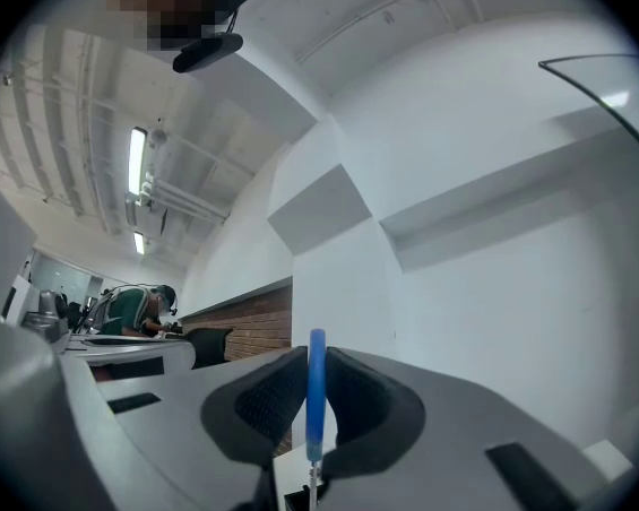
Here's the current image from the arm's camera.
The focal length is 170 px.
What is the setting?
An indoor workspace with white walls

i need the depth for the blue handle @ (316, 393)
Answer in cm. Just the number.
8.4

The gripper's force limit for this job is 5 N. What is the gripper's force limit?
5 N

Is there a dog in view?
No, there is no dog in view.

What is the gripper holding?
It is holding a thin blue object, like a handle, upright between its black fingers.

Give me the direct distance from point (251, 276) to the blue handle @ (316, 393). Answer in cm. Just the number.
117.0

